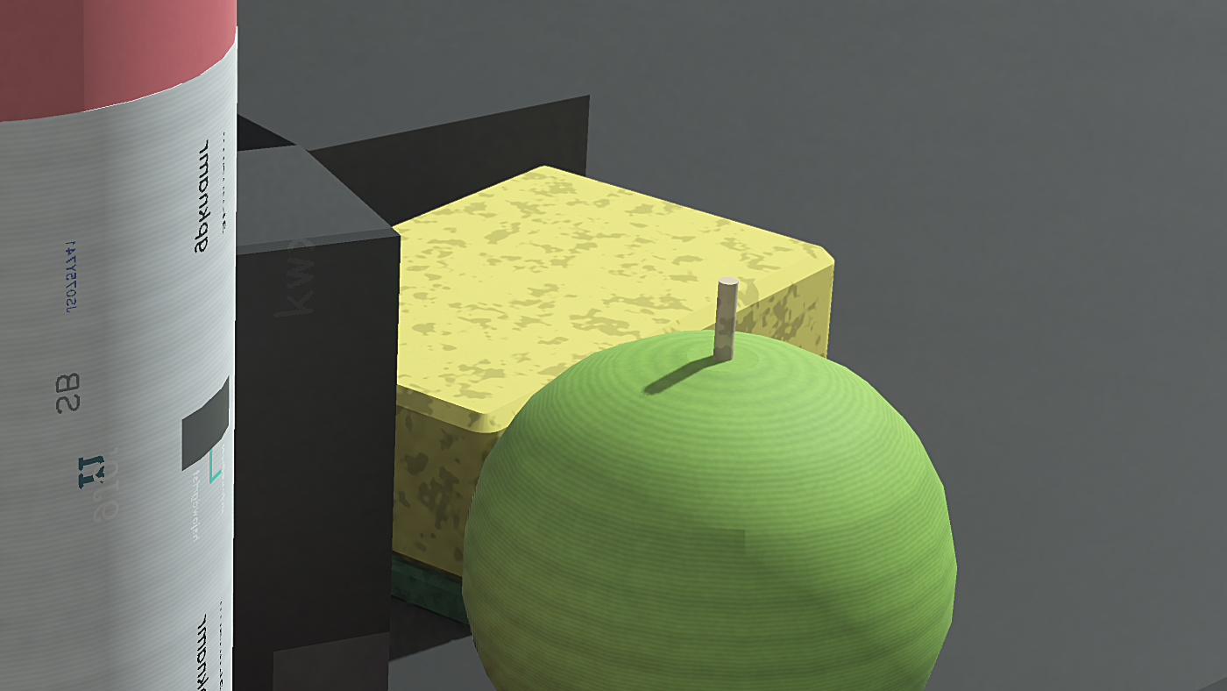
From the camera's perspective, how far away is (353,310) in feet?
1.312

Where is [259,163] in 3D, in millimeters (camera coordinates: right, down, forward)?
(-45, -23, 418)

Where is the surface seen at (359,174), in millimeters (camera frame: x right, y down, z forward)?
(-42, -29, 550)

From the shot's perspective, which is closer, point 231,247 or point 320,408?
point 231,247

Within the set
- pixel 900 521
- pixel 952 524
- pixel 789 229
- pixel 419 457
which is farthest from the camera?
pixel 789 229

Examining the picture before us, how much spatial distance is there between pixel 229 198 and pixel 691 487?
8.3 centimetres

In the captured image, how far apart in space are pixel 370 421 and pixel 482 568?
2.3 cm

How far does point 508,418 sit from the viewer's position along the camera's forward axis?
449 millimetres

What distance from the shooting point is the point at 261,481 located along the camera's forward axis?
403mm

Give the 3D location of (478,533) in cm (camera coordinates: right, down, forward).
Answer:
(-1.7, 2.3, 40.6)

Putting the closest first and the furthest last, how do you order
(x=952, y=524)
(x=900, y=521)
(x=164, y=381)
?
(x=164, y=381), (x=900, y=521), (x=952, y=524)

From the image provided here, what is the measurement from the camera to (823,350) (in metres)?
0.517

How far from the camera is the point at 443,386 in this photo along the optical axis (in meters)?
0.455

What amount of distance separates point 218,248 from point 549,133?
252 millimetres

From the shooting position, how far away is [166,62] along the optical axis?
1.009ft

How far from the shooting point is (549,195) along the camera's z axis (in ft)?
1.733

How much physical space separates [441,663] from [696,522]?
75 mm

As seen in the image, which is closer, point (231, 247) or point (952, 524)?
point (231, 247)

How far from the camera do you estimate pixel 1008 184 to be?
0.642 m

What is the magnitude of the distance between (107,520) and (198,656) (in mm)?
24

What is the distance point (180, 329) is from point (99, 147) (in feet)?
0.077

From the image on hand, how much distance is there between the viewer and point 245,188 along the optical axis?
0.409m
